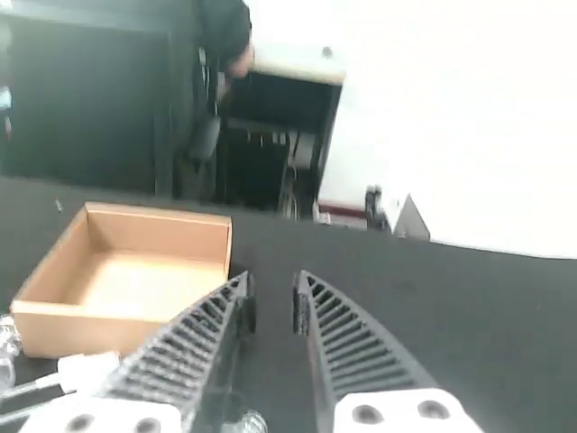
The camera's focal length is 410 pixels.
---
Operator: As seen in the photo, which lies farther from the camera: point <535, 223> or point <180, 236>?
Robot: Point <535, 223>.
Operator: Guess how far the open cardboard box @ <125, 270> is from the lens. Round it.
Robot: 42 cm.
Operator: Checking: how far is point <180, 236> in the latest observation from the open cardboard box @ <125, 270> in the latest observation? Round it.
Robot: 6 cm.
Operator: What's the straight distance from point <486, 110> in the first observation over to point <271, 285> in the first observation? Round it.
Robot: 128 cm.
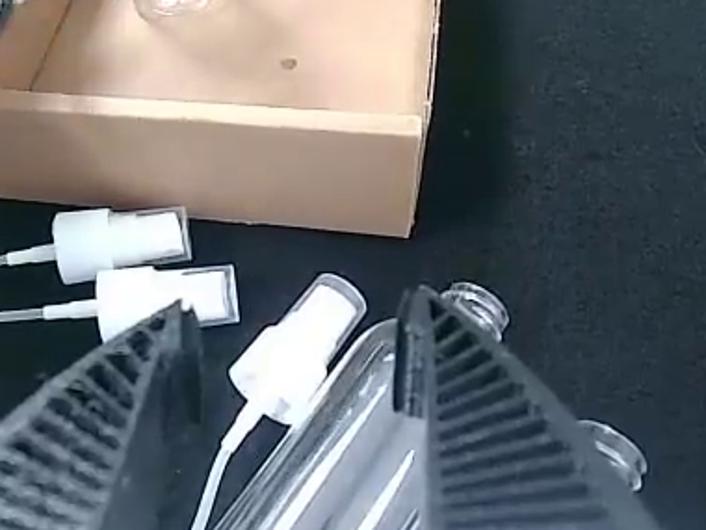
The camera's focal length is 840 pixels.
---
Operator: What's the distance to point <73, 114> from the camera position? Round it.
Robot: 24 cm.
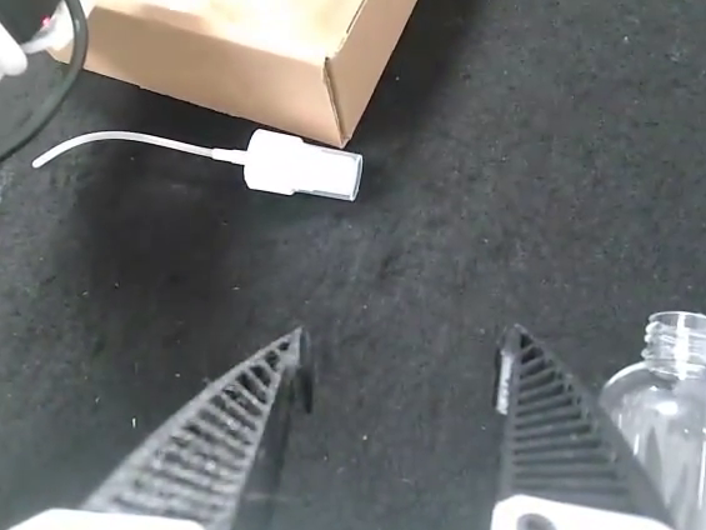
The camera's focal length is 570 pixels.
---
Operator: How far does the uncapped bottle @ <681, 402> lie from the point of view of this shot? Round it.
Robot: 17 cm.
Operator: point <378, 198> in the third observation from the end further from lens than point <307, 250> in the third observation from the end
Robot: Yes.
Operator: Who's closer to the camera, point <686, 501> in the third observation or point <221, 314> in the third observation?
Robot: Point <686, 501> in the third observation.
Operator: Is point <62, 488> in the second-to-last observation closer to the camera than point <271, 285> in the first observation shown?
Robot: Yes.
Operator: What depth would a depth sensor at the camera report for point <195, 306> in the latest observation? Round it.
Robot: 23 cm.
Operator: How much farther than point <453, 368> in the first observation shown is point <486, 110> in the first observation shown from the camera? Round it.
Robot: 103 cm.
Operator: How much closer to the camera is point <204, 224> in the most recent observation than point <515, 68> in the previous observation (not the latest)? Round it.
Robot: 7 cm.
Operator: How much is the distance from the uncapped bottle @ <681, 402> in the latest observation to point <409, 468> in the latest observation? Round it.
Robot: 9 cm.
